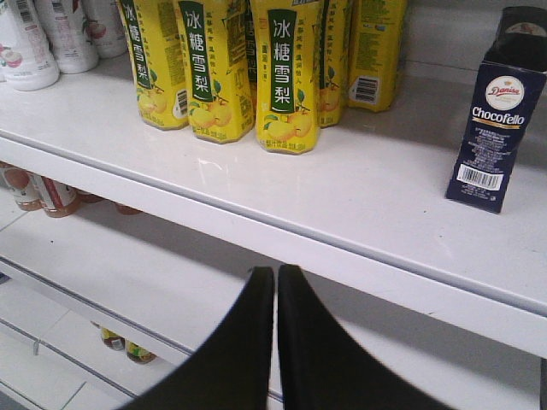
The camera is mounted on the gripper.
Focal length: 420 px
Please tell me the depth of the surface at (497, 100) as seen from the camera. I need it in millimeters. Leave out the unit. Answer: 292
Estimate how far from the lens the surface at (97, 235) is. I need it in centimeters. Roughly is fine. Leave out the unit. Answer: 79
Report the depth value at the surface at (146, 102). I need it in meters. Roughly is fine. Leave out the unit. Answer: 0.46
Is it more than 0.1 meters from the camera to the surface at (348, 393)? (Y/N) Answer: N
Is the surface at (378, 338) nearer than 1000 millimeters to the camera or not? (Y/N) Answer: Y
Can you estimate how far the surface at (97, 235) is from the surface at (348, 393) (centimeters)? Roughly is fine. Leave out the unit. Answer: 81
